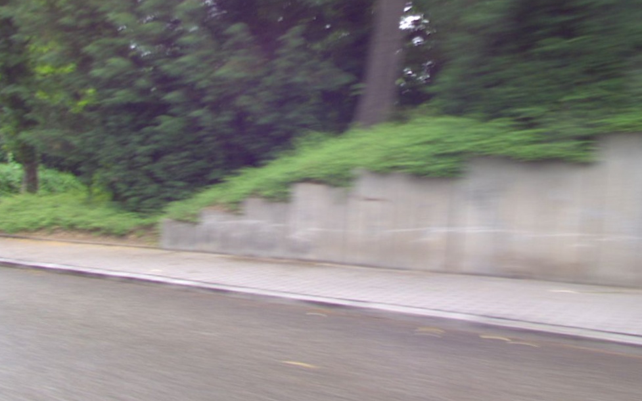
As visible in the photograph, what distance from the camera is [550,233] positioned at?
7.79m

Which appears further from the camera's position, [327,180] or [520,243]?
[327,180]

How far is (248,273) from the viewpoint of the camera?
8968 millimetres

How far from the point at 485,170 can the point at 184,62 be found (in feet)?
20.1

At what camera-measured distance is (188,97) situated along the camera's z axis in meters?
11.7

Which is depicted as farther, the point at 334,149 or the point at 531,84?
the point at 334,149

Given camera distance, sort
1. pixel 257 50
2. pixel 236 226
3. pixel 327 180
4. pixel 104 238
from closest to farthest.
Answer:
pixel 327 180
pixel 236 226
pixel 257 50
pixel 104 238

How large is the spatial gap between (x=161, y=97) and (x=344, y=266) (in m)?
5.29

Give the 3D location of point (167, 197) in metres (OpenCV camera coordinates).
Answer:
(-3.02, -0.05, 12.73)

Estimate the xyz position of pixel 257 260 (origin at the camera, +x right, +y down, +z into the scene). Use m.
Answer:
(-1.01, 0.90, 10.25)

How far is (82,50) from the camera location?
13606 millimetres

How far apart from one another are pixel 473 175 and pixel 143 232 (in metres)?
6.88

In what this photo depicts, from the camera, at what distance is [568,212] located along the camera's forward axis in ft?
25.1

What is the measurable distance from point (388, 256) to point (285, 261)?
5.77 feet

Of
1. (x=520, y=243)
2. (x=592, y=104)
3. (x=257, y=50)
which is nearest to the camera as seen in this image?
(x=592, y=104)

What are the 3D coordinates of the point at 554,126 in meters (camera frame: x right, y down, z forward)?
(2.68, -0.83, 7.70)

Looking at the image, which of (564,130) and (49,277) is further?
(49,277)

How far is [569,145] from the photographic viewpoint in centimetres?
738

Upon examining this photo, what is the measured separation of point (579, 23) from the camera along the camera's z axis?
7.55 m

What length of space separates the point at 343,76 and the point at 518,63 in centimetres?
372

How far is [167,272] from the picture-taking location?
8.99 metres

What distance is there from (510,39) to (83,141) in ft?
30.6

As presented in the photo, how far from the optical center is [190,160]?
12.0 metres
